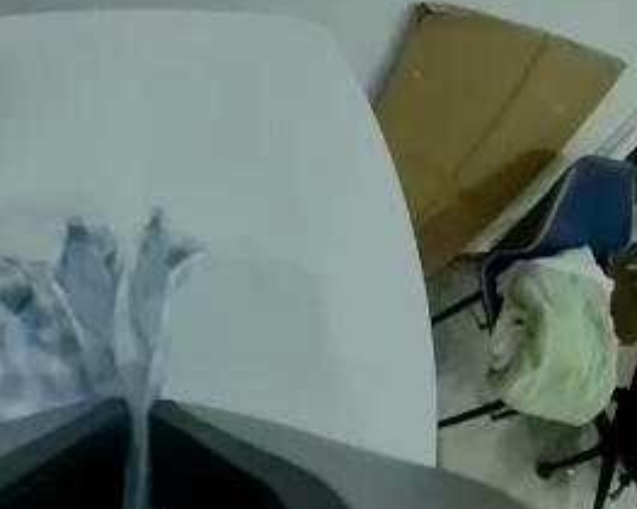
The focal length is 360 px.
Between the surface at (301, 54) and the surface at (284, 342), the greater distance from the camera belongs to the surface at (301, 54).
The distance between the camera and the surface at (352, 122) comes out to 30.6cm.
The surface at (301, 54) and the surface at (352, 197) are 16.7cm apart.
